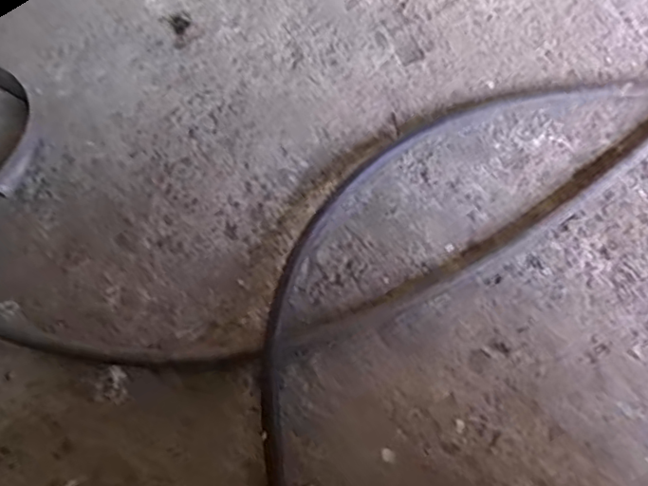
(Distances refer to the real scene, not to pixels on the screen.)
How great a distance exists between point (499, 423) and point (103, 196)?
442mm

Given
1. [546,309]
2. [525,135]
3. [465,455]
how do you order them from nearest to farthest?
1. [465,455]
2. [546,309]
3. [525,135]

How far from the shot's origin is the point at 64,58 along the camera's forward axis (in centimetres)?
69.7

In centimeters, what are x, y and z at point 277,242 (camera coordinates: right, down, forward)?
(-4.7, 0.0, 61.1)

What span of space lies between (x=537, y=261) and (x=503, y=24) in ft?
1.01

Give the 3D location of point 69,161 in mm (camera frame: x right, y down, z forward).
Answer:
(-275, -88, 645)

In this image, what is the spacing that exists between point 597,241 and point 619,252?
0.072 feet

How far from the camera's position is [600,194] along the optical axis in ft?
2.10

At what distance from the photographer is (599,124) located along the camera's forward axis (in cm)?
68.4

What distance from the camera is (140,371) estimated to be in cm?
55.0

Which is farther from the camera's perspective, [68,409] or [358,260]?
[358,260]

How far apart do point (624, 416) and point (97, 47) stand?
2.200 feet

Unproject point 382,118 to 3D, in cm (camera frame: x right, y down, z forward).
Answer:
(6.4, -13.7, 67.5)

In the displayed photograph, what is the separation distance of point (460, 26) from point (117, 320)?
51.5 cm

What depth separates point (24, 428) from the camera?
52.5 cm

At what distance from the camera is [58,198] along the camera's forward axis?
0.62m

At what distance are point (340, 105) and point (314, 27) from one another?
118 millimetres

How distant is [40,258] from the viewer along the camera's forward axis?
589 mm

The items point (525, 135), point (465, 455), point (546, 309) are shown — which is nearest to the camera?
point (465, 455)

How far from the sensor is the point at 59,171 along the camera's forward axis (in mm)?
639

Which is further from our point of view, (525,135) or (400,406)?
(525,135)

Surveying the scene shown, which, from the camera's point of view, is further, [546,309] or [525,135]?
[525,135]

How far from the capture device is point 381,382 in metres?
0.55
